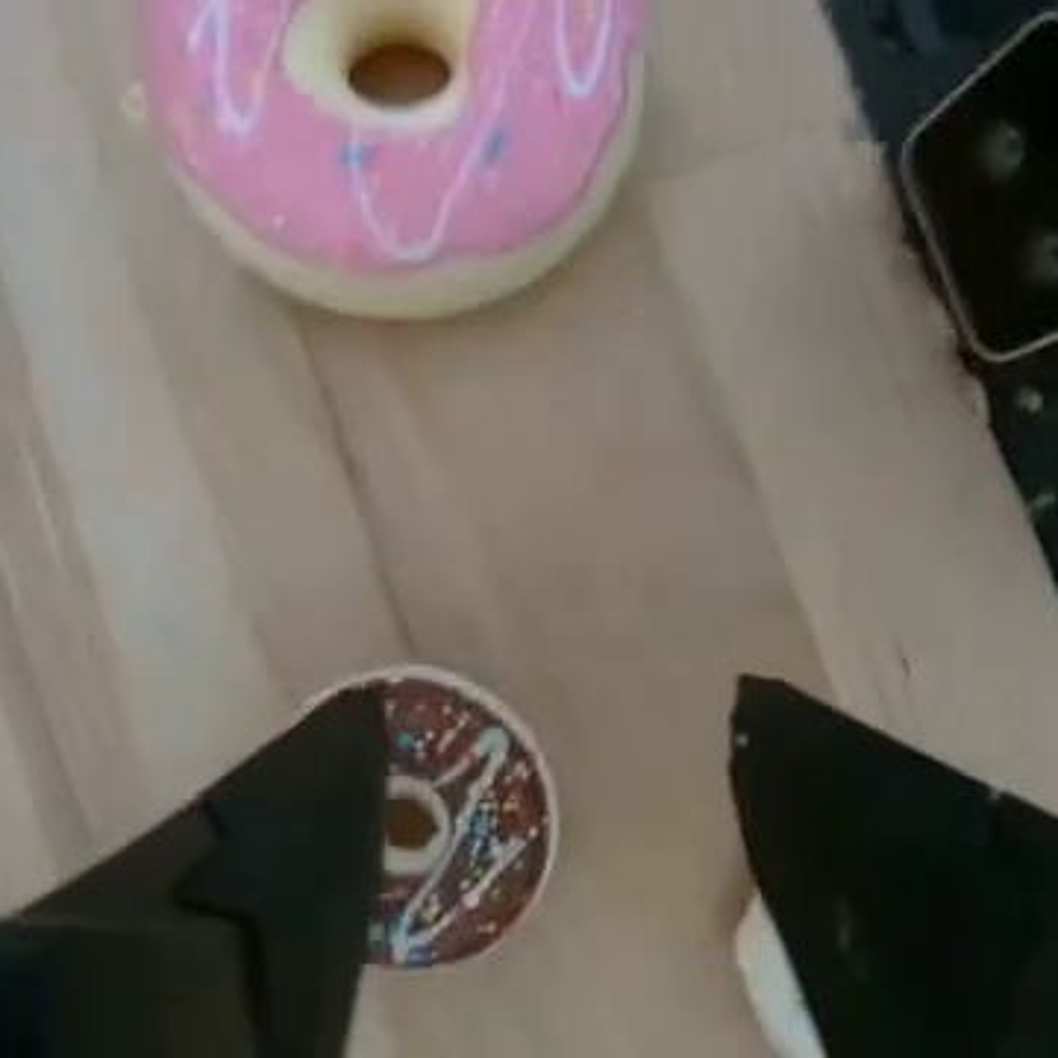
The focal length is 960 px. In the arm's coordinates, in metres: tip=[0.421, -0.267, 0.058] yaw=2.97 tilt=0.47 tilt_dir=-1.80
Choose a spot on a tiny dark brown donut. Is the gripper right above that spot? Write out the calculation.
Tiny dark brown donut: pixel (442, 818)
Where the gripper would land: (511, 688)
Offset right in the image ≈ -0.012 m
Offset up in the image ≈ -0.020 m
Image right, in the arm's axes = (cos(yaw), sin(yaw)) = (cos(2.97), sin(2.97)) = (-0.985, 0.171)
Image up, in the arm's axes = (-sin(yaw), cos(yaw)) = (-0.171, -0.985)
Move = offset right × image right + offset up × image up = -0.012 × (-0.985, 0.171) + (-0.020) × (-0.171, -0.985) = (0.015, 0.018) m
Target = tip + move = (0.421, -0.267) + (0.015, 0.018) = (0.436, -0.249) m
Distance to move = √(0.015² + 0.018²) = 0.023 m
Lined up (within 0.02 m)? 0.023 ≥ 0.02, so no
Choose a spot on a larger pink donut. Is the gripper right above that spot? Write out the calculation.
Larger pink donut: pixel (389, 121)
Where the gripper would land: (511, 688)
Offset right in the image ≈ -0.021 m
Offset up in the image ≈ 0.090 m
Image right, in the arm's axes = (cos(yaw), sin(yaw)) = (cos(2.97), sin(2.97)) = (-0.985, 0.171)
Image up, in the arm's axes = (-sin(yaw), cos(yaw)) = (-0.171, -0.985)
Move = offset right × image right + offset up × image up = -0.021 × (-0.985, 0.171) + 0.090 × (-0.171, -0.985) = (0.005, -0.092) m
Target = tip + move = (0.421, -0.267) + (0.005, -0.092) = (0.426, -0.359) m
Distance to move = √(0.005² + (-0.092)²) = 0.092 m
Lined up (within 0.02 m)? 0.092 ≥ 0.02, so no
